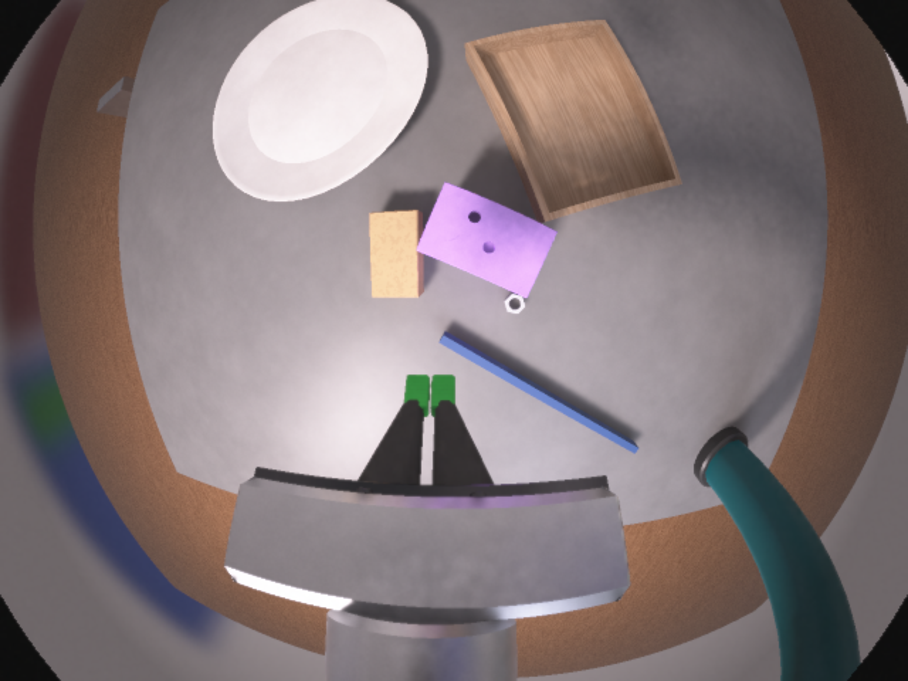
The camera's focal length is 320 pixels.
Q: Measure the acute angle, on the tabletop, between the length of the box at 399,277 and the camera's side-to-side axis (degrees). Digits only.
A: 90
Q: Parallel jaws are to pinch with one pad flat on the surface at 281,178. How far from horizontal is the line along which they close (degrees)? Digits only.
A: 67
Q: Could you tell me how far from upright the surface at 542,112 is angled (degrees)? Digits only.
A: 90
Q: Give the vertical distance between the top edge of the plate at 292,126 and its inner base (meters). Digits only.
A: 0.016
